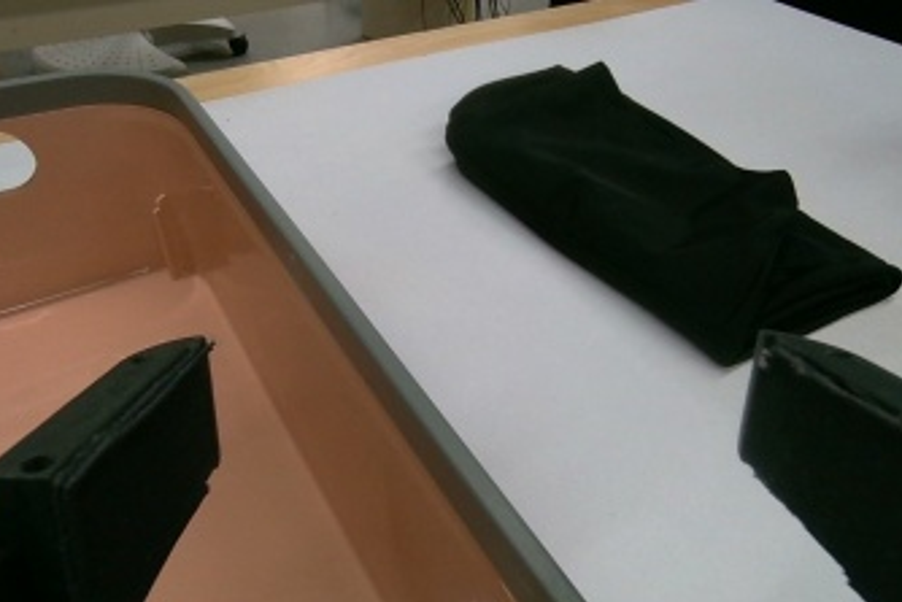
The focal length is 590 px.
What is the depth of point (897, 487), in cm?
6.6
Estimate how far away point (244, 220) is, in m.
0.169
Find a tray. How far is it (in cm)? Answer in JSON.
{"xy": [357, 543], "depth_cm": 17.9}
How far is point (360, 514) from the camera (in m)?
0.170
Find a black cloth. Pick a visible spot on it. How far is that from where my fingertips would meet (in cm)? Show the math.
Where the fingertips would meet: pixel (466, 362), depth ≈ 11.4 cm
Black cloth: pixel (684, 225), depth ≈ 27.0 cm
Ahead = object depth − fingertip depth = 27.0 − 11.4 = 15.6 cm
Right of the fingertips ≈ 11.4 cm
Down from the fingertips ≈ -5.3 cm
Total distance = √(ahead² + right² + down²) = √(15.6² + 11.4² + (-5.3)²) = 20.0 cm
